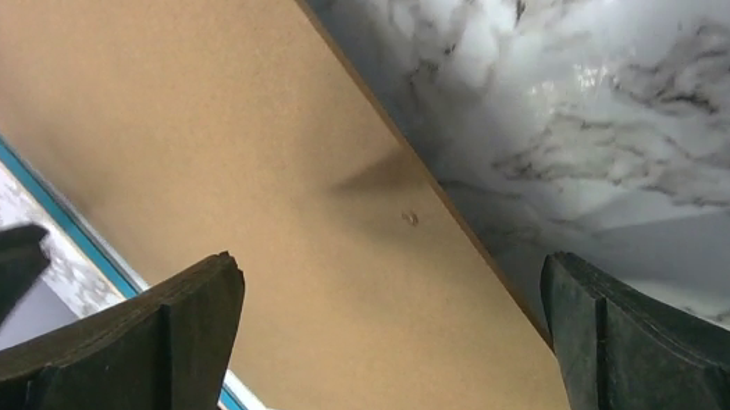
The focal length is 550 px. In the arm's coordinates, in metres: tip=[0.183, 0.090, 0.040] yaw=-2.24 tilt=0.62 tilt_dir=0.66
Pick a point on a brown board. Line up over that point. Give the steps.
Brown board: at (149, 60)
Spot straight below the gripper: (415, 241)
Offset right in the picture ≈ -0.109 m
Offset up in the picture ≈ 0.026 m
Picture right, in the arm's axes = (cos(yaw), sin(yaw)) = (cos(-2.24), sin(-2.24)) = (-0.620, -0.784)
Picture up, in the arm's axes = (-sin(yaw), cos(yaw)) = (0.784, -0.620)
Move = offset right × picture right + offset up × picture up = -0.109 × (-0.620, -0.784) + 0.026 × (0.784, -0.620) = (0.088, 0.069) m
New position = tip + move = (0.183, 0.090) + (0.088, 0.069) = (0.271, 0.159) m
Distance to move = √(0.088² + 0.069²) = 0.112 m
Lined up to begin with (within 0.02 m)? 0.112 ≥ 0.02, so no
